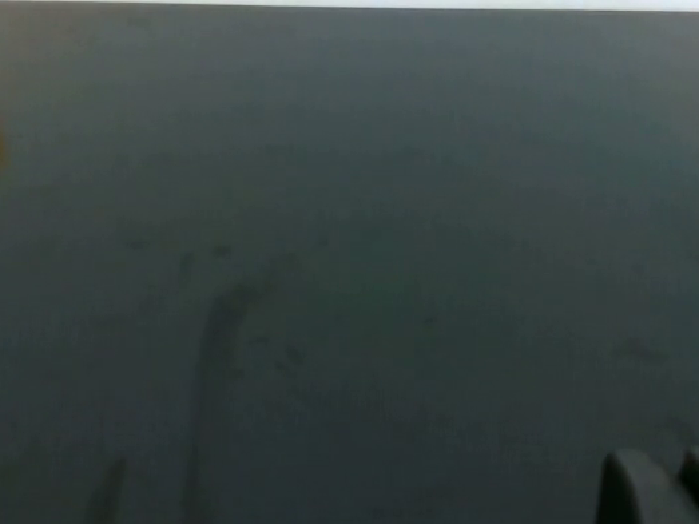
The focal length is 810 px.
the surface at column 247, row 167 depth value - 45.0 cm.
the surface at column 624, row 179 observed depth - 46.9 cm.
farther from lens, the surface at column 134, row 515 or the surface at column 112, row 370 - The surface at column 112, row 370.
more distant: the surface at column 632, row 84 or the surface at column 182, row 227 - The surface at column 632, row 84.
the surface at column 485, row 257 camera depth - 40.4 cm.
